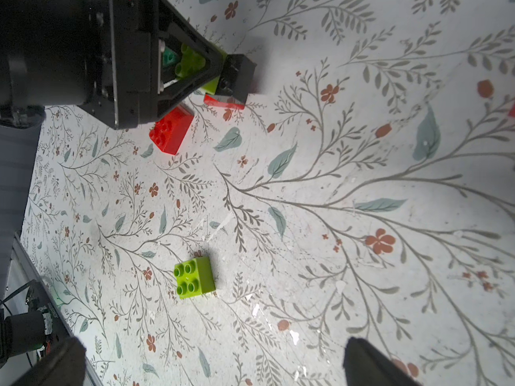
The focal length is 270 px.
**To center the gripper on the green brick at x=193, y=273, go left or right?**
left

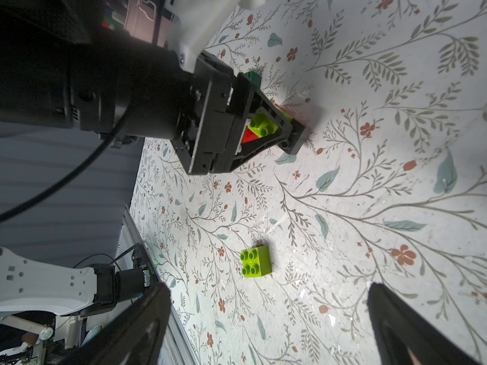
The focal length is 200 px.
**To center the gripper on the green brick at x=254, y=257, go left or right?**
left

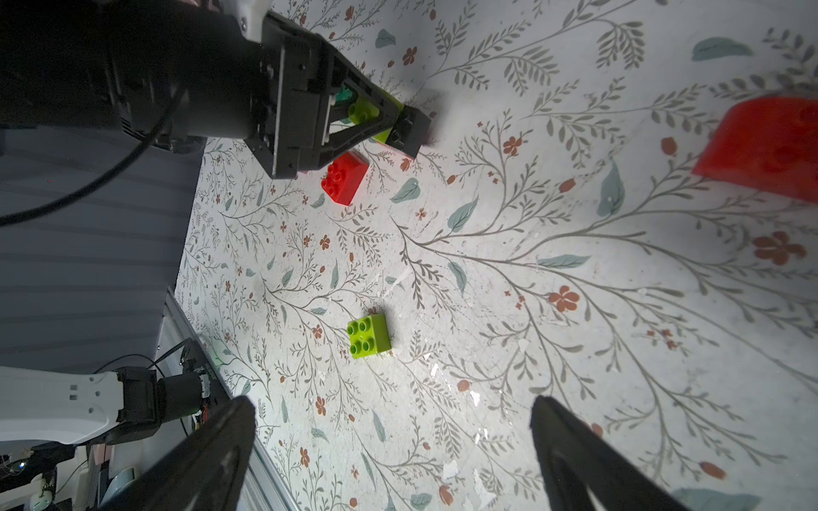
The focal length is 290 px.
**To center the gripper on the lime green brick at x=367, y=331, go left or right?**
left

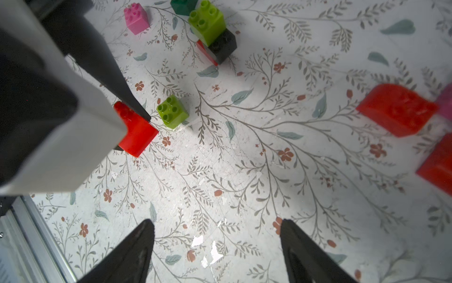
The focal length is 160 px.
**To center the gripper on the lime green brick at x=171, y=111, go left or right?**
left

